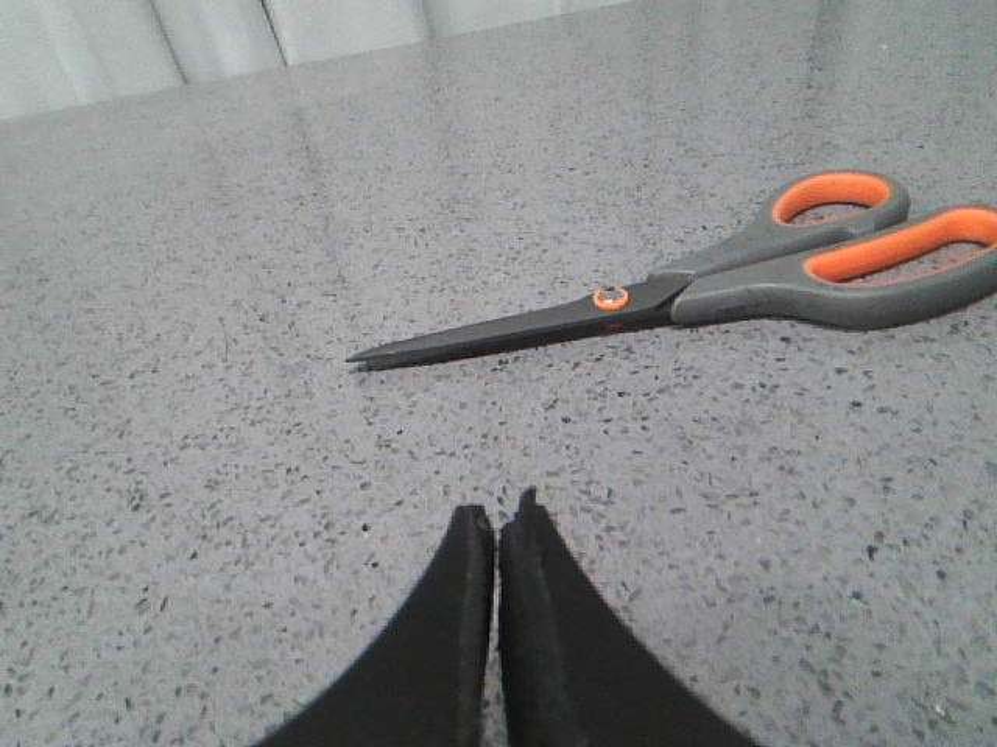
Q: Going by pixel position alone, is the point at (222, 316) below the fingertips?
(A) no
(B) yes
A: (A)
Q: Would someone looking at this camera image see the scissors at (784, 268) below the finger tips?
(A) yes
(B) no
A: (B)
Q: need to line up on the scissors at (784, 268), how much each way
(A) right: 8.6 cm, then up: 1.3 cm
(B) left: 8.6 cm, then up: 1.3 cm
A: (A)
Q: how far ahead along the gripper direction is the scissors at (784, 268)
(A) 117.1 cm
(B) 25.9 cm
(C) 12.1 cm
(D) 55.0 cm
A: (C)
